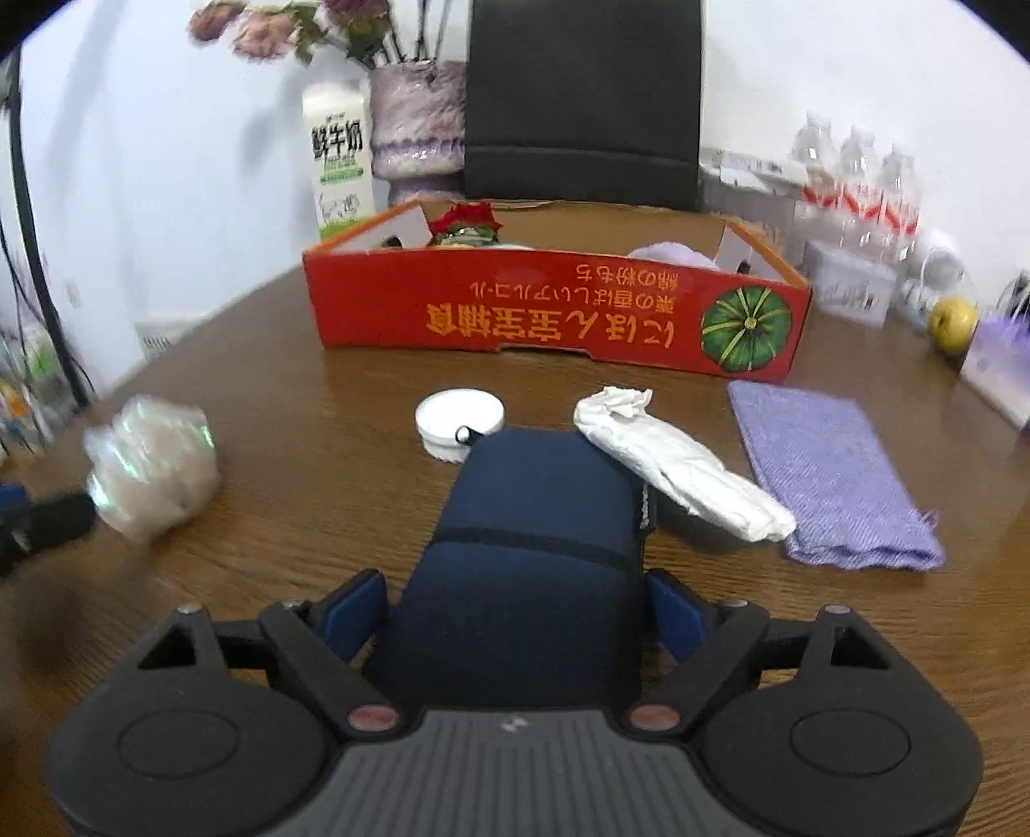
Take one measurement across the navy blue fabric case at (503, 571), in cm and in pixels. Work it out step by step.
True size ≈ 6.3 cm
Endpoints: (416, 566), (642, 581)
Apparent size = √((642 − 416)² + (581 − 566)²) = 226 px
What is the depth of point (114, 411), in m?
0.271
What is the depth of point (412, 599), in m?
0.122
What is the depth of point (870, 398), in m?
0.273
